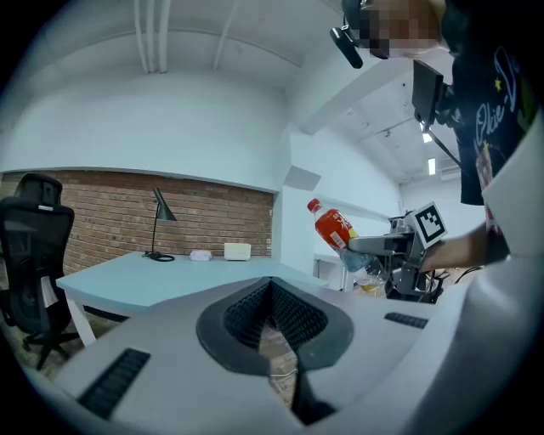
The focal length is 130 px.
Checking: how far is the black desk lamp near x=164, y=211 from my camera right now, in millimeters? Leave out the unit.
735

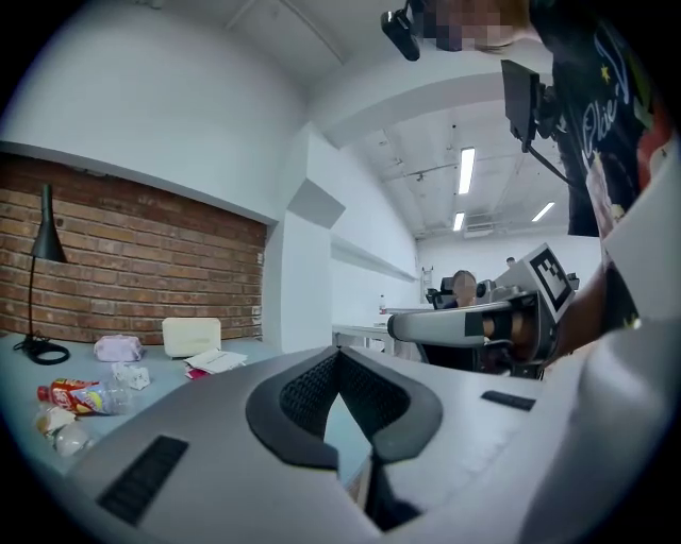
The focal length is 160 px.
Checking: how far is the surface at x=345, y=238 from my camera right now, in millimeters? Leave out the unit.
1439

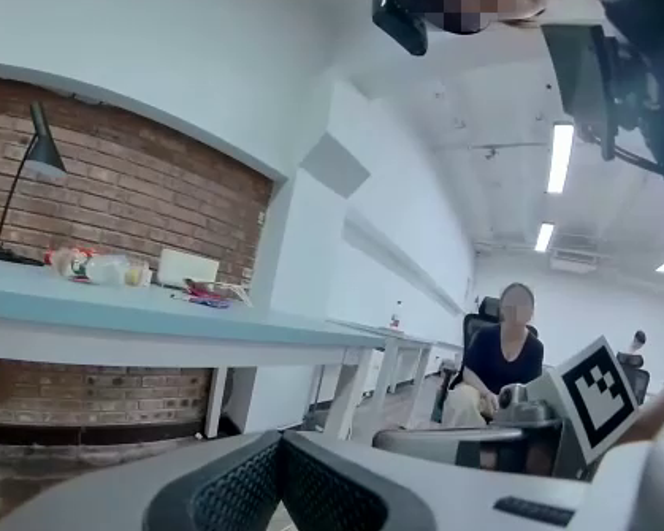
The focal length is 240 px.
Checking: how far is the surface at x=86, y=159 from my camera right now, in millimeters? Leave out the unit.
586

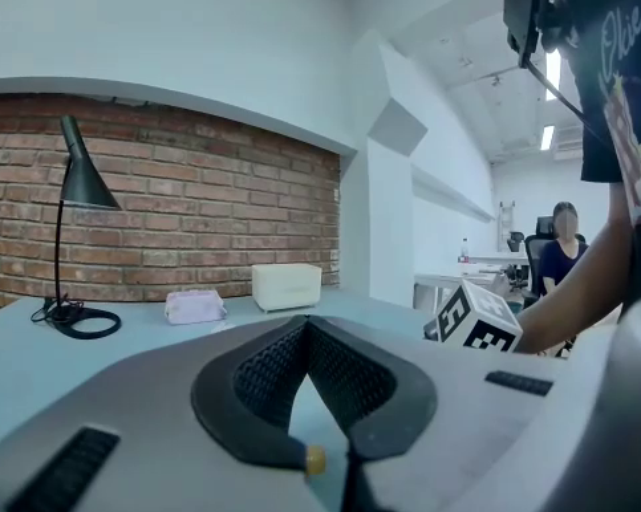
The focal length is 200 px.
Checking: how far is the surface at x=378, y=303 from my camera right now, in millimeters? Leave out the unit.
729

